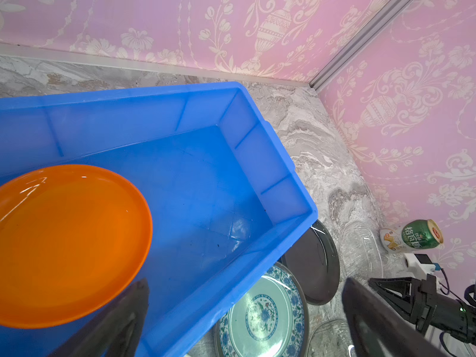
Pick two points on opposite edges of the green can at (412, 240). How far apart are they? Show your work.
Actual size: about 6.2 cm
Edge pixels: (409, 223), (414, 250)
Size in the image = sqrt((414 - 409)^2 + (250 - 223)^2) = 27 px
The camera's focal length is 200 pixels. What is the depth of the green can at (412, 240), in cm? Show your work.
Distance from the camera = focal length * actual size / size in the image = 200 * 6.2 / 27 = 45.9 cm
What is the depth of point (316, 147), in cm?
56.3
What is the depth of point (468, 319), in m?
0.338
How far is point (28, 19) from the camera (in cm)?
27.2
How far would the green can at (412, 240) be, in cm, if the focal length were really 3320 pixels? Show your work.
Distance from the camera = focal length * actual size / size in the image = 3320 * 6.2 / 27 = 762.4 cm
